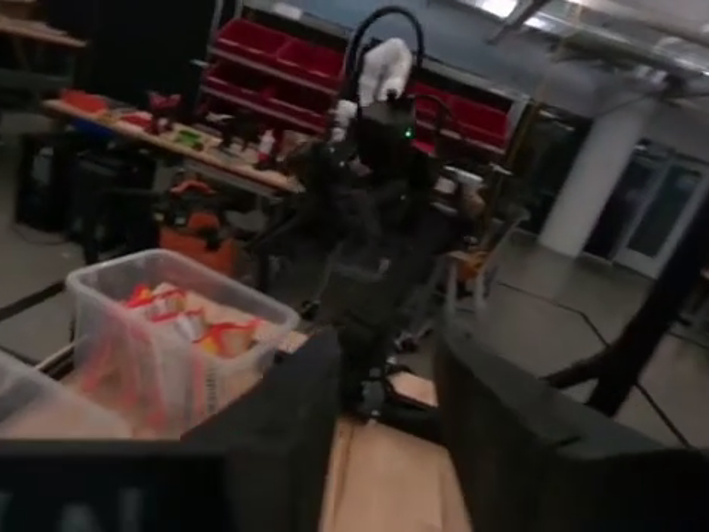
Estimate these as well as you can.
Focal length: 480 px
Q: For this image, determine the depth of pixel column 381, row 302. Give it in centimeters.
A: 72.3
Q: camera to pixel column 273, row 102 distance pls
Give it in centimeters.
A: 414.8
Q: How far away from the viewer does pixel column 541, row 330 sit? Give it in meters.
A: 4.117
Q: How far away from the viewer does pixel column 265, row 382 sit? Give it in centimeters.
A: 7.8
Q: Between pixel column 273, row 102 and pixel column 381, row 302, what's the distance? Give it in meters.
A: 3.800
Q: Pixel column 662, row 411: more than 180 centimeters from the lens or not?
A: Yep
